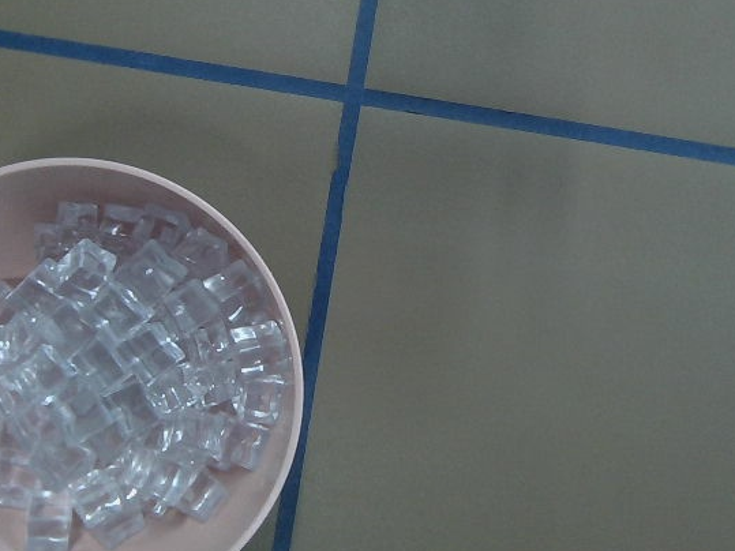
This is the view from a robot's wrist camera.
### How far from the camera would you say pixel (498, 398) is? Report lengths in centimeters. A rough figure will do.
The depth is 37 cm.

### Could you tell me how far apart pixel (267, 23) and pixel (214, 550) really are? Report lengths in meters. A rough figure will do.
Just about 0.28 m.

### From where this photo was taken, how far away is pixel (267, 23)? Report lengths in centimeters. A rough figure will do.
It's 37 cm away.

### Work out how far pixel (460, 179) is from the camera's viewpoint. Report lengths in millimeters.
That's 370 mm.

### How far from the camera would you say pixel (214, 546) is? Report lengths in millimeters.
291 mm from the camera.

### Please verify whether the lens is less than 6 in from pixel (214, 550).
No.

